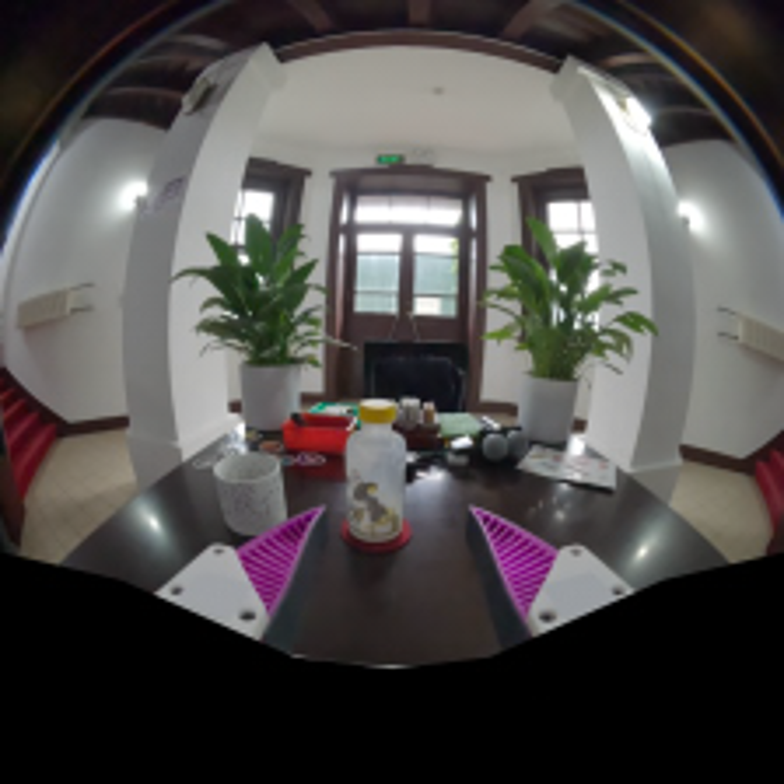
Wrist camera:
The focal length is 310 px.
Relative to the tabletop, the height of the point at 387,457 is 11.5 cm.
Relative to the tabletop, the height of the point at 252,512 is 3.7 cm.
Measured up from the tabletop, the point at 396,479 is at 8.8 cm.
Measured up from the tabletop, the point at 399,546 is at 0.0 cm.
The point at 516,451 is 2.5 cm above the tabletop.
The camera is 24.9 cm above the tabletop.
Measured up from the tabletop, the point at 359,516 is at 4.0 cm.
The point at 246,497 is 5.9 cm above the tabletop.
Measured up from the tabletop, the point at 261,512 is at 3.5 cm.
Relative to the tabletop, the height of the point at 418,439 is 2.5 cm.
